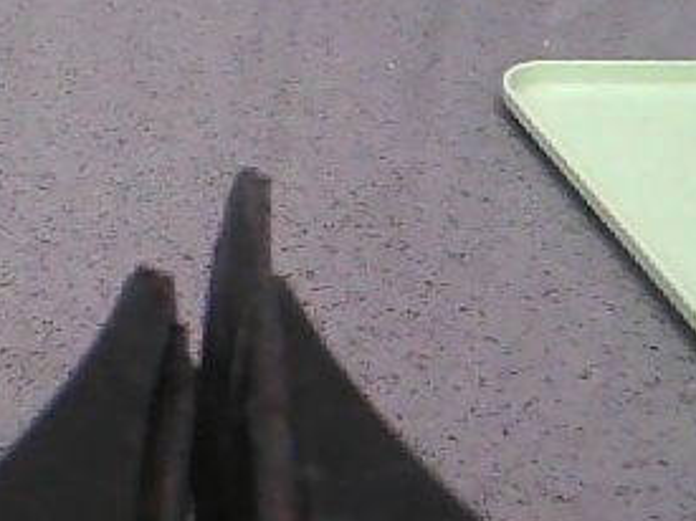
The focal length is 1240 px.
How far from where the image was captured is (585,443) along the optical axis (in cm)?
39.3

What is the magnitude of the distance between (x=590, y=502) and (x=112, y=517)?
31.0 centimetres

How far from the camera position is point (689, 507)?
0.377m

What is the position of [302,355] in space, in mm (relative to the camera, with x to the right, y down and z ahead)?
(-4, 8, 104)

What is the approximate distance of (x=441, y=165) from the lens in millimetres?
535

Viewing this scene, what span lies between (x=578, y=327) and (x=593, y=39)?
0.946 feet

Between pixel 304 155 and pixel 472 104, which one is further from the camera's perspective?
pixel 472 104

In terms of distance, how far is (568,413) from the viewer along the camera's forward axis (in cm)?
40.5

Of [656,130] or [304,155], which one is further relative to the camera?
[656,130]

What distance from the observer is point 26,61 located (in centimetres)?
57.7

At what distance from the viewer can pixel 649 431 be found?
15.88 inches

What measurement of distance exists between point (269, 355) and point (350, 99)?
0.488 m

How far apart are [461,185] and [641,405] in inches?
5.45

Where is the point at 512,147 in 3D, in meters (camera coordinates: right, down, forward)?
(0.073, -0.050, 0.558)

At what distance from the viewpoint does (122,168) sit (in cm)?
49.9

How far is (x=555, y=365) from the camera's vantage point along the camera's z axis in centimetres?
42.4

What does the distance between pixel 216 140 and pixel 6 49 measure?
0.437 ft

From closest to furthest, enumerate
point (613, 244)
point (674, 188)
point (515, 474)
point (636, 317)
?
1. point (515, 474)
2. point (636, 317)
3. point (613, 244)
4. point (674, 188)

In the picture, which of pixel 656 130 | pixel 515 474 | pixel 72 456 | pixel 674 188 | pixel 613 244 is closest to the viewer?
pixel 72 456

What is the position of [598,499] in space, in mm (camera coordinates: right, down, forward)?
(69, 66, 374)

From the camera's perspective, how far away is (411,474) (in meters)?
0.088

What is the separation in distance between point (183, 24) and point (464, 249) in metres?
0.238

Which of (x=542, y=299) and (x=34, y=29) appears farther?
(x=34, y=29)
